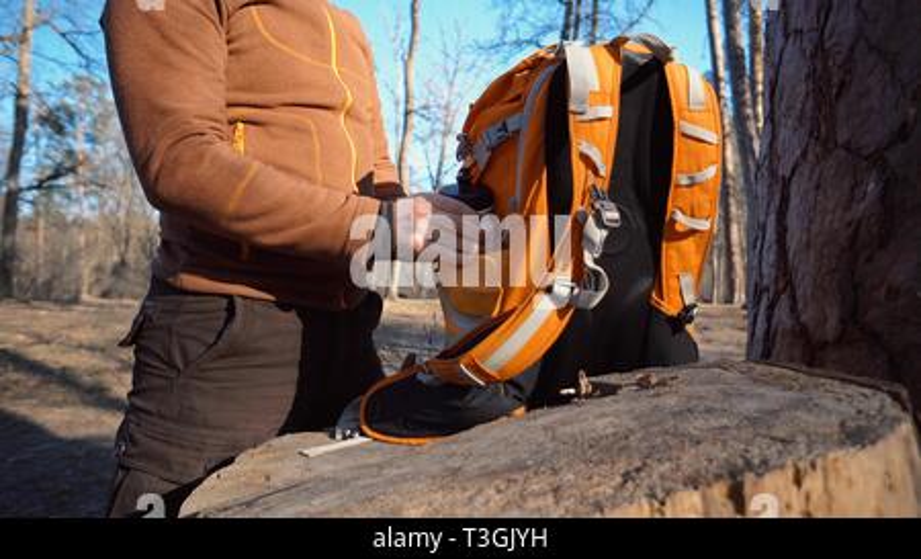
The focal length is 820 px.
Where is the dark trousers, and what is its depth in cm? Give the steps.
Position in the image: (230, 385)
Edges: (117, 443), (381, 306)
Span in pixels = √((381 - 117)² + (443 - 306)²) = 297 px
Physical span ≈ 41.6 cm
Depth = focal length × physical span / span in pixels = 820 × 41.6 / 297 = 114.9 cm
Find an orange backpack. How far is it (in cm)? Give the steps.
Position in the image: (580, 240)
Edges: (420, 441), (670, 52)
Span in pixels = √((670 - 420)² + (441 - 52)²) = 462 px
Physical span ≈ 61.3 cm
Depth = focal length × physical span / span in pixels = 820 × 61.3 / 462 = 108.8 cm
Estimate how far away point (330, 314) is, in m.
1.27
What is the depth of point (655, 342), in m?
1.19
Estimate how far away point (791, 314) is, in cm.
121.6
